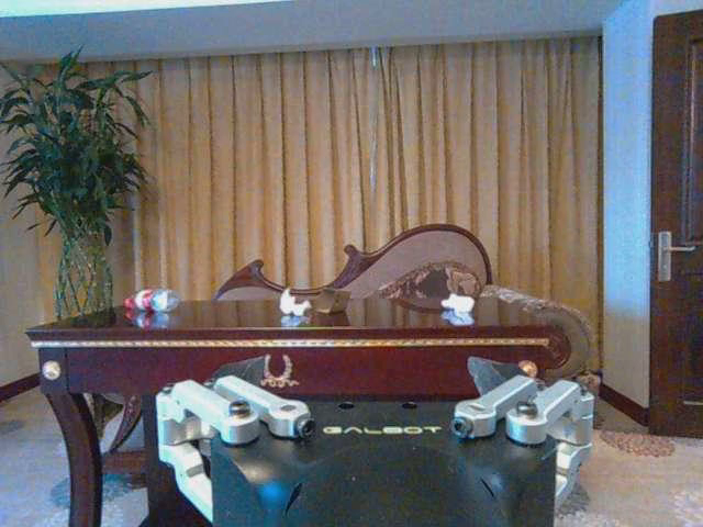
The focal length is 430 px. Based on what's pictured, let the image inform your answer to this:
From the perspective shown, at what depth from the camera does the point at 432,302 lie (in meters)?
1.188

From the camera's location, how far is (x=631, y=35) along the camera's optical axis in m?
2.230

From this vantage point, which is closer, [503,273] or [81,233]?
[81,233]

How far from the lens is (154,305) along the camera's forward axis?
118.8cm

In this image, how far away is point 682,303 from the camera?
2036 mm

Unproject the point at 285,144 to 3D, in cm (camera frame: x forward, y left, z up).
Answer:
(303.4, 44.1, 86.2)

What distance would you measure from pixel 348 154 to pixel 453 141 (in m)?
0.735

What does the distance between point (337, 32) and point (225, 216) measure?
4.705ft

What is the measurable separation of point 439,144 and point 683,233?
5.024 ft

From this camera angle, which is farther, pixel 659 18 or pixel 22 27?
pixel 22 27

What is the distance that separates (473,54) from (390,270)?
1.699 metres

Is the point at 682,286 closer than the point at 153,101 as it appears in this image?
Yes

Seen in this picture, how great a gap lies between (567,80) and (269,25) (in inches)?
79.48

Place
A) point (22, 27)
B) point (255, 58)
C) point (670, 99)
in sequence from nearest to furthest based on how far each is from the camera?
point (670, 99) < point (22, 27) < point (255, 58)

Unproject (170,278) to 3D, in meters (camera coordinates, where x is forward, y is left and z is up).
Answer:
(3.138, 1.295, -0.090)

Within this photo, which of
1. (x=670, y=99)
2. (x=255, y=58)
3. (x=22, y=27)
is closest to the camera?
(x=670, y=99)

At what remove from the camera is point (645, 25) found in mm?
2095

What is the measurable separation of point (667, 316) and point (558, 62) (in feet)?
6.132

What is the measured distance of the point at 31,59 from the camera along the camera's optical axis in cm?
287.9

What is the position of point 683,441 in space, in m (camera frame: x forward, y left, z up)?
(2.005, -1.582, -0.829)

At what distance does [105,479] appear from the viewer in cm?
181.5

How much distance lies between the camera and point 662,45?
200.1 centimetres

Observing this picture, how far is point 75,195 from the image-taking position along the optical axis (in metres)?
2.351
